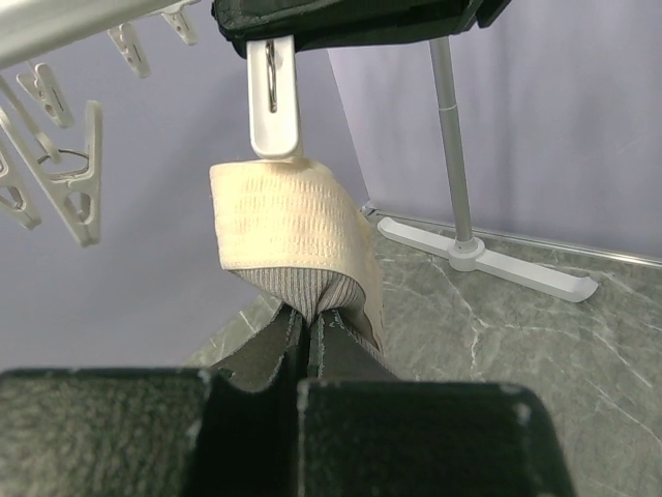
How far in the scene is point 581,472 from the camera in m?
0.37

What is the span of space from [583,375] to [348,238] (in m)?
0.44

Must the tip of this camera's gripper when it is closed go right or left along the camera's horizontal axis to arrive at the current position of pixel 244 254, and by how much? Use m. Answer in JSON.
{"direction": "left", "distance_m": 0.020}

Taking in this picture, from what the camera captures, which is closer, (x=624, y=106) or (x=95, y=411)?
(x=95, y=411)

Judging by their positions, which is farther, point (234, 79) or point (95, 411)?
point (234, 79)

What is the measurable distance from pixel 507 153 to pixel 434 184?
0.16 meters

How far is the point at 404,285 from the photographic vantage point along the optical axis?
64.9 centimetres

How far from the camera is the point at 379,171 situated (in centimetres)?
84.7

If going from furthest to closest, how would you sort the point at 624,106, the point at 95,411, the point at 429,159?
the point at 429,159 > the point at 624,106 > the point at 95,411

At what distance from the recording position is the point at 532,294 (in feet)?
1.83

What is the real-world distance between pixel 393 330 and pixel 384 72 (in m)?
0.44

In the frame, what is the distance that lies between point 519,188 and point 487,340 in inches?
11.12

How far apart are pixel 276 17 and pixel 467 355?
0.48m

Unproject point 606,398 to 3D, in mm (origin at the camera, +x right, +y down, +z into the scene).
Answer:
(290, 154, 419)

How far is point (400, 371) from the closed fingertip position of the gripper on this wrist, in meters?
0.41

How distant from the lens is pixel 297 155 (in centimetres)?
12.8

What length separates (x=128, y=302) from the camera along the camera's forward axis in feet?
1.91

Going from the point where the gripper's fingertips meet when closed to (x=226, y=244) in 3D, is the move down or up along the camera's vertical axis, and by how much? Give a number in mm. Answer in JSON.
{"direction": "up", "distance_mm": 20}

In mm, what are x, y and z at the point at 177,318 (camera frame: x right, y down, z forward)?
(-242, 107, 642)

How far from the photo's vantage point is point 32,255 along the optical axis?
489 millimetres

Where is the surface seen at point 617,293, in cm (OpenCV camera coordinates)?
(37.2, 5.5, 51.8)

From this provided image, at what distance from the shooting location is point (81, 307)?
0.54 metres

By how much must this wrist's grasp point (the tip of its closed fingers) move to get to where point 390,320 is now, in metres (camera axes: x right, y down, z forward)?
(0.096, 0.084, 0.449)

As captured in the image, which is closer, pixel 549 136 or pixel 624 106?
pixel 624 106

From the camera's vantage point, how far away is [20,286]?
0.48m

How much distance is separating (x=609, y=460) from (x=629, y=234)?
36.0 centimetres

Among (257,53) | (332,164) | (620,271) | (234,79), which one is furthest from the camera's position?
(332,164)
